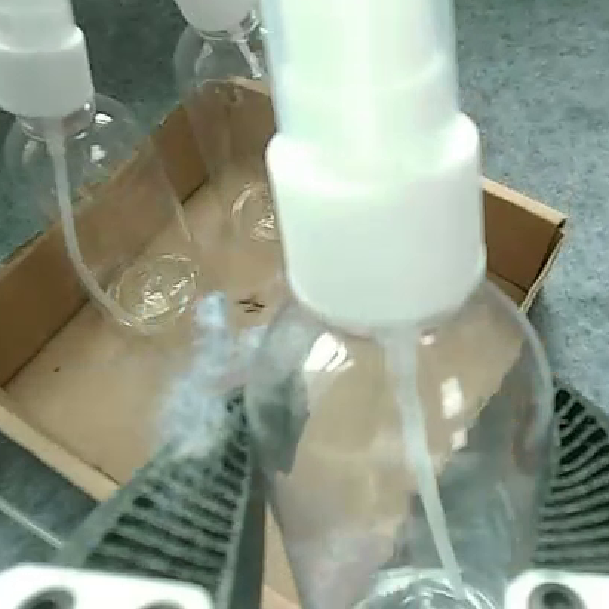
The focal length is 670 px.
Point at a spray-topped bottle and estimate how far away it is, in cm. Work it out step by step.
Location: (80, 156)
Opposite edges: (6, 154), (118, 104)
Size in pixels = √((118 - 6)² + (154 - 104)²) = 123 px
Real size ≈ 3.3 cm
Distance from the camera = focal length × real size / size in pixels = 670 × 3.3 / 123 = 18.0 cm
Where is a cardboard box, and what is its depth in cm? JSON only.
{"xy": [21, 348], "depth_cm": 24.0}
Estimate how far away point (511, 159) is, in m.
0.301
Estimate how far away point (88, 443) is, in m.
0.229
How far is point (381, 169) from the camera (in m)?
0.074
